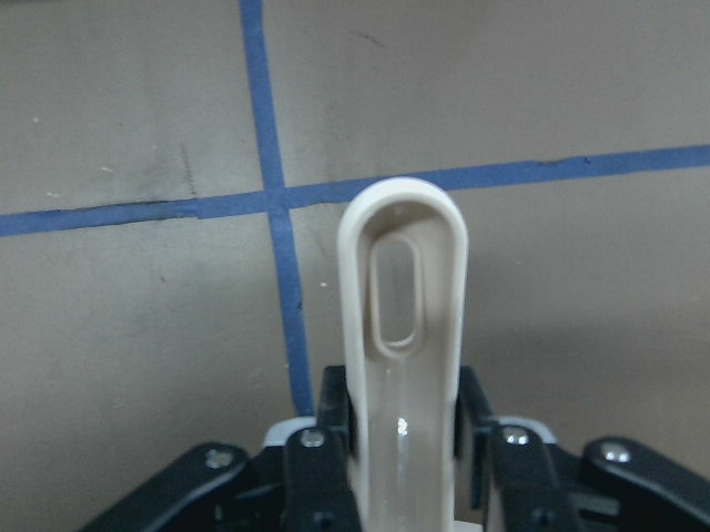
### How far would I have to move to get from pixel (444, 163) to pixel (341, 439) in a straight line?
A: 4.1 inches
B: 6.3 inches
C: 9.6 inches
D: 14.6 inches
B

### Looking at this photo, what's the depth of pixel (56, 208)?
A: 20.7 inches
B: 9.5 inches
B

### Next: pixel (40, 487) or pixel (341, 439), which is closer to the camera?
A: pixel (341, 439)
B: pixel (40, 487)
A

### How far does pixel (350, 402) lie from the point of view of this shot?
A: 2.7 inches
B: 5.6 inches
B

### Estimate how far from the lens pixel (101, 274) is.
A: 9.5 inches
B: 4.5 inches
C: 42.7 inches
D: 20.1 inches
A

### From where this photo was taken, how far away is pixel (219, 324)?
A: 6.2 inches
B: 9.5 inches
B

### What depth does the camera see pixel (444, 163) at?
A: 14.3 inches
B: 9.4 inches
B

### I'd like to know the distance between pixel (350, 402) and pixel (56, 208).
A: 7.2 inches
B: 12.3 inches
A

